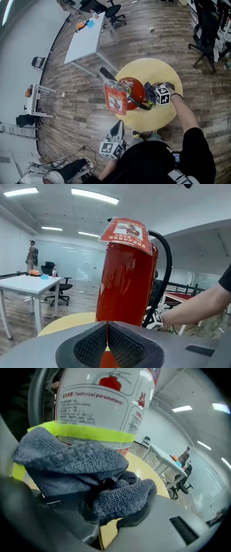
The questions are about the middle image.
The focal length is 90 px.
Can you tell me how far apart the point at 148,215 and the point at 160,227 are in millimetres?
896

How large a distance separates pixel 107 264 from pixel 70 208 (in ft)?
16.448

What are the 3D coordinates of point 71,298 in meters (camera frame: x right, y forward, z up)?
(-1.318, 2.413, -0.688)

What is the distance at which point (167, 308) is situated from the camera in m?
1.256

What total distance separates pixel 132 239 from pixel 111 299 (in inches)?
5.20

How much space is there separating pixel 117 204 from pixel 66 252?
4.091 meters

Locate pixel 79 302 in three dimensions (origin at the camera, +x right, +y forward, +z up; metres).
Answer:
(-1.016, 2.286, -0.757)

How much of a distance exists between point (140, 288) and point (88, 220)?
5.689m

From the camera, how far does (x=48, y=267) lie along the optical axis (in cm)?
200.3

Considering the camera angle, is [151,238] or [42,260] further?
[42,260]

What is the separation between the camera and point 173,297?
6.013 feet

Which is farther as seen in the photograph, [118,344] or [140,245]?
[140,245]

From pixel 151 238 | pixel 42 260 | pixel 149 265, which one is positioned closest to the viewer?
pixel 149 265

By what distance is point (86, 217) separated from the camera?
4163 millimetres

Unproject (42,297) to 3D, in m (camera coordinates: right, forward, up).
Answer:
(-2.031, 1.978, -0.589)

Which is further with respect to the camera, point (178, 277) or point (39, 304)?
point (178, 277)

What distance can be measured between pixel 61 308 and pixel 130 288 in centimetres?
212.8

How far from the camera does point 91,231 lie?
5719 mm

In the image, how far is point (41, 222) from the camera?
14.159 feet

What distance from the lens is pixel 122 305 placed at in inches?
7.40

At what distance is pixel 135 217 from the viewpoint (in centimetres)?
341.3

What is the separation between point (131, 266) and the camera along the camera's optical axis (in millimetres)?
177

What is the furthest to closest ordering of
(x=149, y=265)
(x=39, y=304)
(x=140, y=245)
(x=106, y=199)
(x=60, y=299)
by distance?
(x=60, y=299) > (x=106, y=199) > (x=39, y=304) > (x=149, y=265) > (x=140, y=245)
